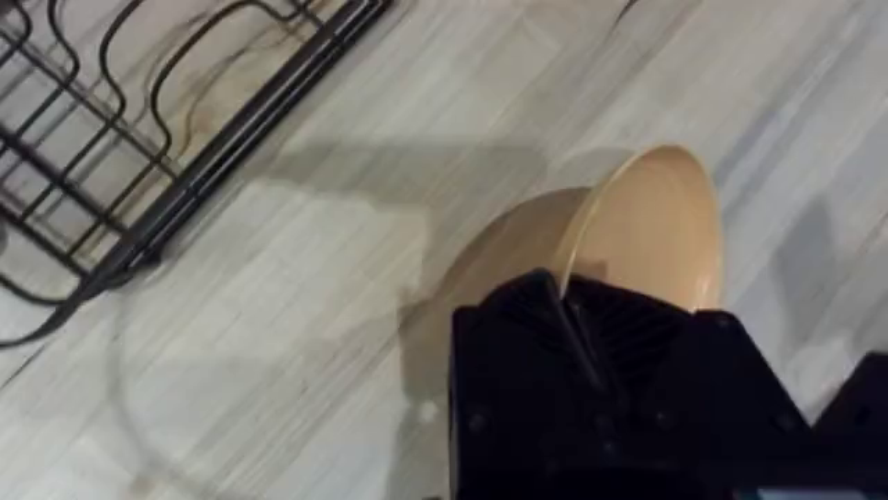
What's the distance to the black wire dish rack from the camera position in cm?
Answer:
roughly 26.6 cm
